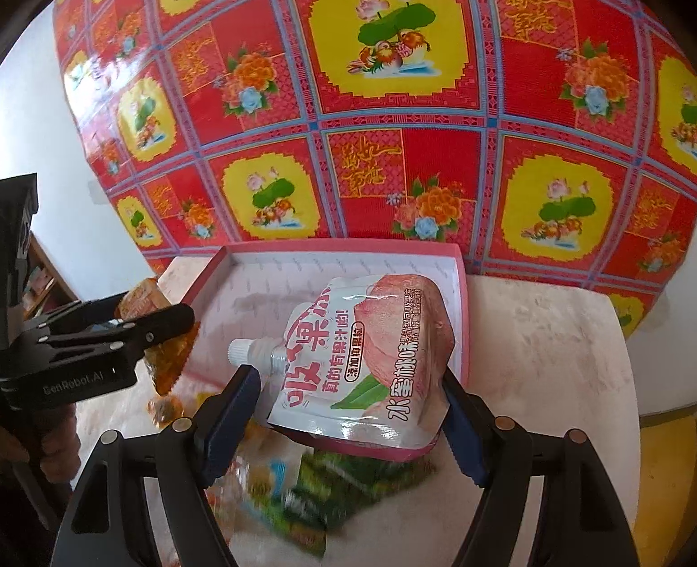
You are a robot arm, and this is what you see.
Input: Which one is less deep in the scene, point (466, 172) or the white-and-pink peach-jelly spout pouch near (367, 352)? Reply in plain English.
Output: Out of point (466, 172) and the white-and-pink peach-jelly spout pouch near (367, 352), closest to the camera is the white-and-pink peach-jelly spout pouch near (367, 352).
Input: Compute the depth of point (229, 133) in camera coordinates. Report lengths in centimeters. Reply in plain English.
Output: The depth of point (229, 133) is 23.1 centimeters.
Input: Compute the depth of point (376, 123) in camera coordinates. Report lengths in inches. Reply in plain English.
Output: Along the camera's viewing axis, point (376, 123) is 7.8 inches out.
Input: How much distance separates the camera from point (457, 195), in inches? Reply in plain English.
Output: From the viewpoint of this photo, point (457, 195) is 8.7 inches away.
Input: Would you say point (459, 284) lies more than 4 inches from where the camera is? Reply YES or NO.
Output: YES.
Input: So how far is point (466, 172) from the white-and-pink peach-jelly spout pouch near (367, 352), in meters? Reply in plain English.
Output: The estimated distance from the white-and-pink peach-jelly spout pouch near (367, 352) to point (466, 172) is 0.185 meters.
